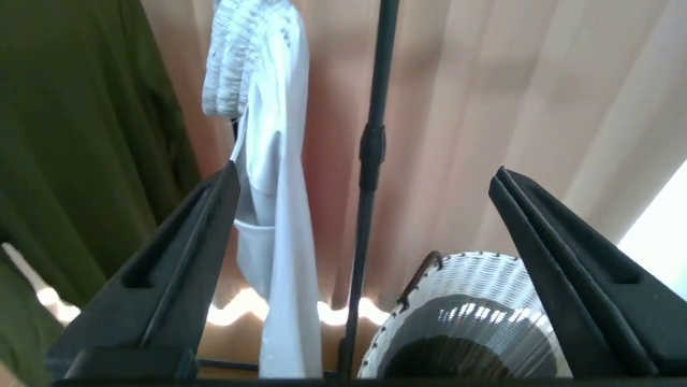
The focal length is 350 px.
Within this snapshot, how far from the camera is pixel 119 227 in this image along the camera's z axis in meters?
0.601
